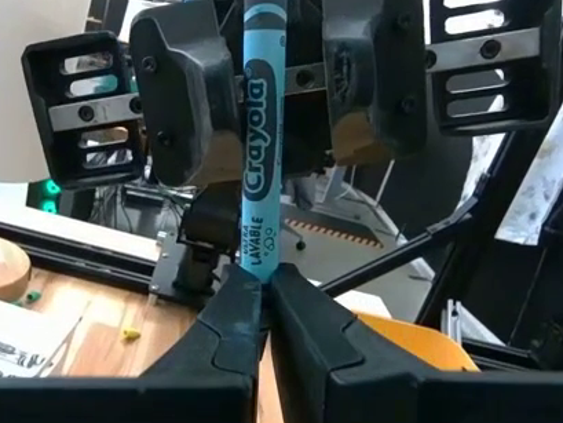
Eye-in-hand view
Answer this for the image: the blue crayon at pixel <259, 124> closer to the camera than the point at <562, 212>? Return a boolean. true
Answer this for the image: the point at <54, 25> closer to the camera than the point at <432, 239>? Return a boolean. true
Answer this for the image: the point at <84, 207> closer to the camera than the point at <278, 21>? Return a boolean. false
